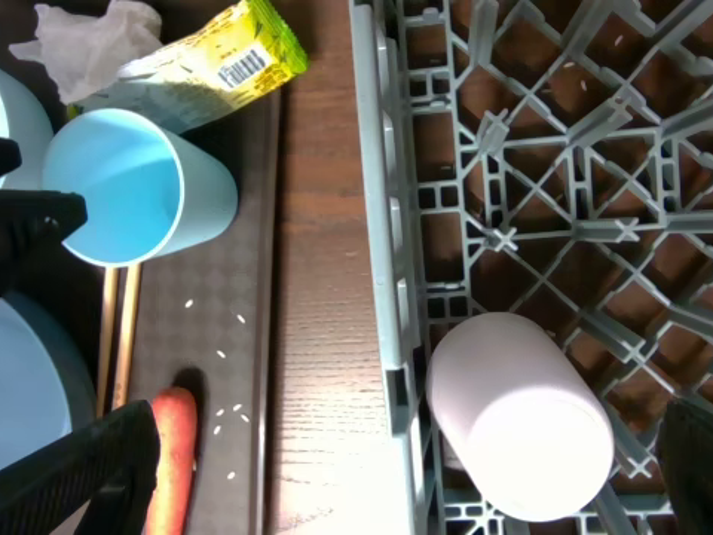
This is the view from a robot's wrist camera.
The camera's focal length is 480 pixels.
After turning the picture upside down, would the tissue located at column 82, row 46 end up nearer the top edge than the orange carrot located at column 174, row 403?
no
Pushing the tissue located at column 82, row 46 from its left side in the image, would it travel toward the middle or the edge of the photo?
the middle
From the camera's view, which way should the gripper move to get away from the orange carrot located at column 174, row 403: right or left?
right
